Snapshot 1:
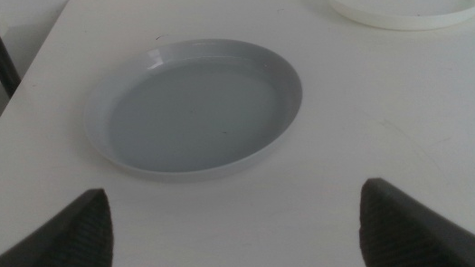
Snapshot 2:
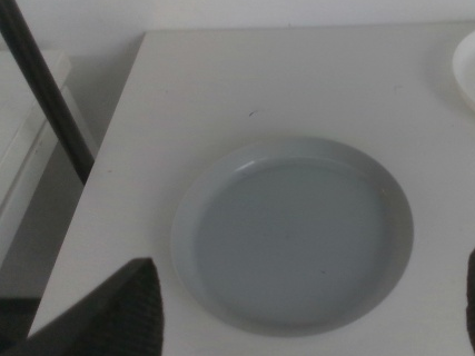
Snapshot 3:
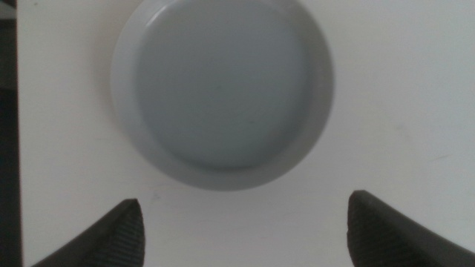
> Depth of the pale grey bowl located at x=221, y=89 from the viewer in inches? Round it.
~12 inches.
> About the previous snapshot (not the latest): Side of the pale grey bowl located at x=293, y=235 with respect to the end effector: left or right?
Left.
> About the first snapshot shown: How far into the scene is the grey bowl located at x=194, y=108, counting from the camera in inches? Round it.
~15 inches.
